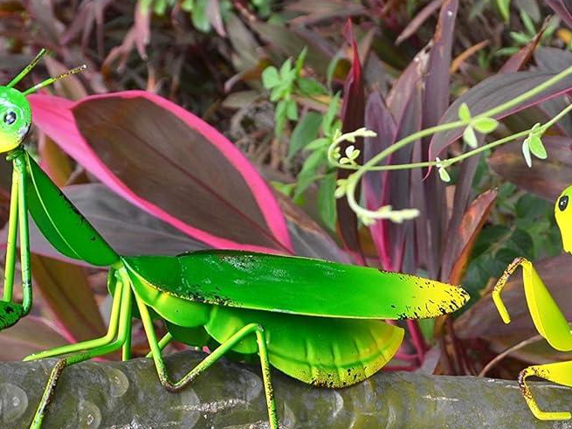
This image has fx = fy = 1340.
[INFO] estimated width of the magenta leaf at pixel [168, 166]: 8.0 centimeters
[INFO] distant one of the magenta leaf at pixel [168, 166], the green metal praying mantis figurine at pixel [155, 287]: The magenta leaf
